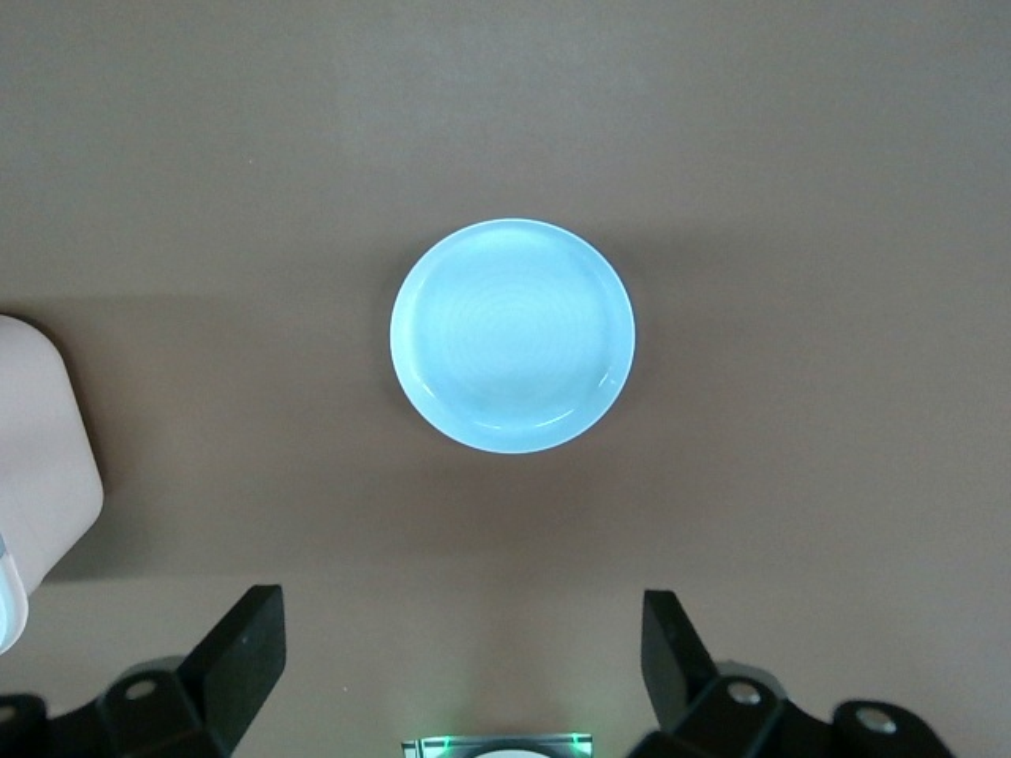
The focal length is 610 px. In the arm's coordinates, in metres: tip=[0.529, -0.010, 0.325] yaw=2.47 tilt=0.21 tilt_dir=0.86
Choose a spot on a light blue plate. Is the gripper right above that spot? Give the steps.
Light blue plate: pixel (514, 324)
Where the gripper would land: (494, 323)
Gap right in the picture ≈ 0.016 m
Gap up in the picture ≈ 0.000 m
Picture right, in the arm's axes = (cos(yaw), sin(yaw)) = (cos(2.47), sin(2.47)) = (-0.783, 0.622)
Picture up, in the arm's axes = (-sin(yaw), cos(yaw)) = (-0.622, -0.783)
Move = gap right × picture right + gap up × picture up = 0.016 × (-0.783, 0.622) + 0.000 × (-0.622, -0.783) = (-0.013, 0.010) m
Target = tip + move = (0.529, -0.010) + (-0.013, 0.010) = (0.516, 0.000) m
Distance to move = √((-0.013)² + 0.010²) = 0.016 m
Lined up (within 0.02 m)? 0.016 < 0.02, so yes
